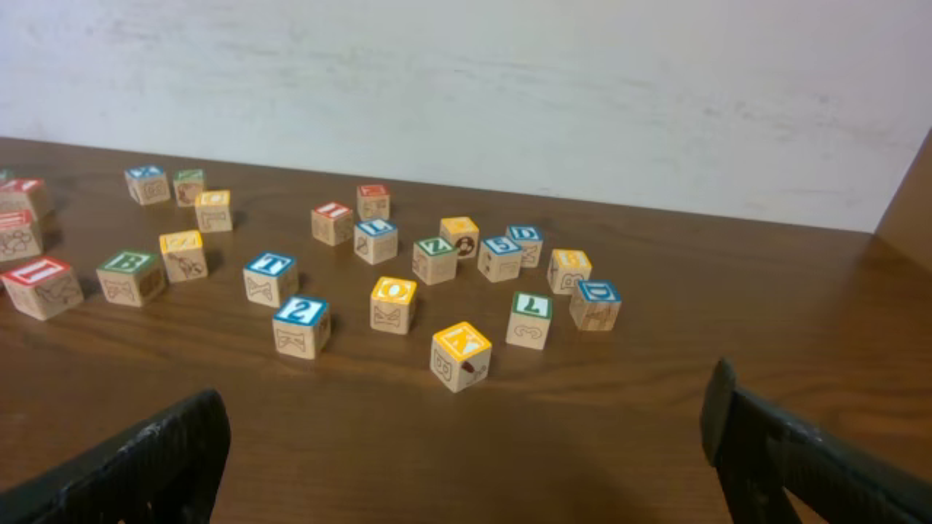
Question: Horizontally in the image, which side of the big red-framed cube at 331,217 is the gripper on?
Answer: Right

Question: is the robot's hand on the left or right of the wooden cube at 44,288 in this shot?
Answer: Right

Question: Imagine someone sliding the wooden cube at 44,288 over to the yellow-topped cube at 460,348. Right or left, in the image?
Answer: Right

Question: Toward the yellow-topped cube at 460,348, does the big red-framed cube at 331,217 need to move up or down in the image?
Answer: Down

